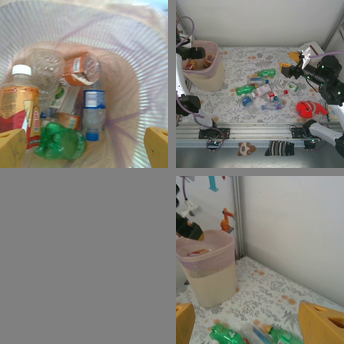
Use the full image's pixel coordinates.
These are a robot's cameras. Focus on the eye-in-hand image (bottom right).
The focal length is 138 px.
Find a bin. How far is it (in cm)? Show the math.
Position in the image: (208, 271)
Edges: (186, 277), (234, 251)
Apparent size = √((234 − 186)² + (277 − 251)²) = 55 px
Real size ≈ 22.1 cm
Depth = focal length × real size / apparent size = 138 × 22.1 / 55 = 55.5 cm
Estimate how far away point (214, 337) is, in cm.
50.5
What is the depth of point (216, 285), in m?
0.600
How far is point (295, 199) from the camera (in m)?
0.643
